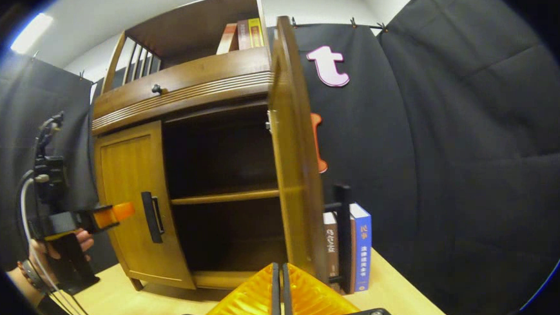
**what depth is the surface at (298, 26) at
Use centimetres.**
about 95.4 cm

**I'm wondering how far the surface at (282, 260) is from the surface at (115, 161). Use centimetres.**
about 59.7 cm

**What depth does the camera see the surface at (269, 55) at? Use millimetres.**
about 433 mm

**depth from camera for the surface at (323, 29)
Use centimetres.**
about 94.1 cm

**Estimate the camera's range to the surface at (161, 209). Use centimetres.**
about 42.8 cm

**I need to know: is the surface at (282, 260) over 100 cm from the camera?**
no

